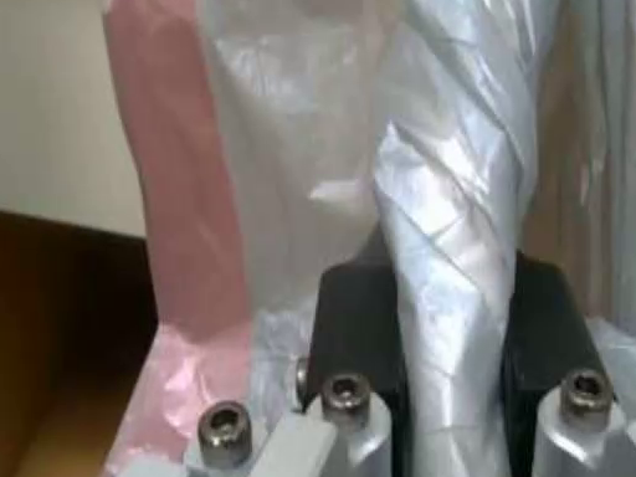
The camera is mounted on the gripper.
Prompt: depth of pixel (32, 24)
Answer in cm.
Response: 34.2 centimeters

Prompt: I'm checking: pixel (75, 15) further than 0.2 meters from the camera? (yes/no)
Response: Yes

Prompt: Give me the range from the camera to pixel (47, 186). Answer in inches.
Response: 15.1 inches

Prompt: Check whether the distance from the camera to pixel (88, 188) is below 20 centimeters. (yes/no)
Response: No

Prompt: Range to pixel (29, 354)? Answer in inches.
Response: 20.3 inches

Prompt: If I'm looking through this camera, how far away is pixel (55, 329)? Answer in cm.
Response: 56.1 centimeters

